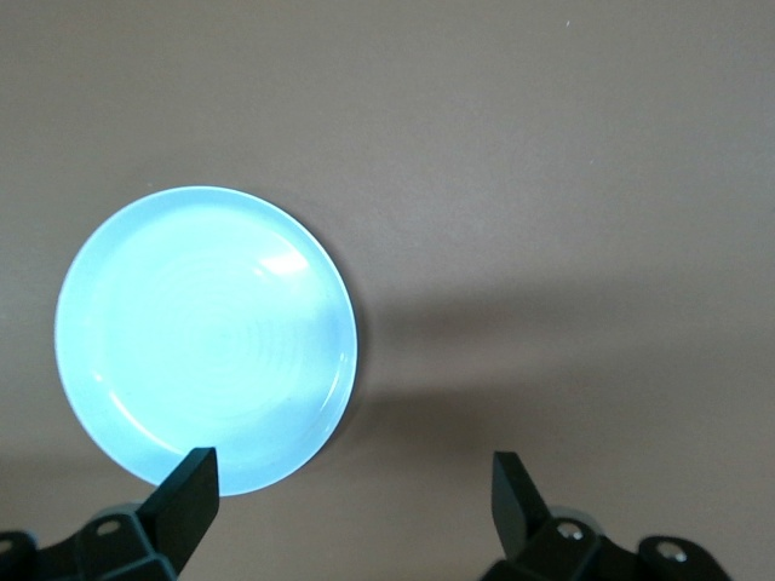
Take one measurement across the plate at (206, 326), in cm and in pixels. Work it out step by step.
Actual span ~ 18.8 cm
Opposite edges: (55, 315), (354, 362)
Apparent span = sqrt((354 - 55)**2 + (362 - 315)**2) = 303 px
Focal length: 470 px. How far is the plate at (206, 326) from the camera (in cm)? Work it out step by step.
Distance = focal length * actual span / apparent span = 470 * 18.8 / 303 = 29.2 cm
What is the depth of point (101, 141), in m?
0.292
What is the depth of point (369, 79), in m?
0.275
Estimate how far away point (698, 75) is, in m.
0.258
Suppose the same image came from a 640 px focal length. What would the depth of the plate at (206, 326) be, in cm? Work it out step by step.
Distance = focal length * actual span / apparent span = 640 * 18.8 / 303 = 39.7 cm
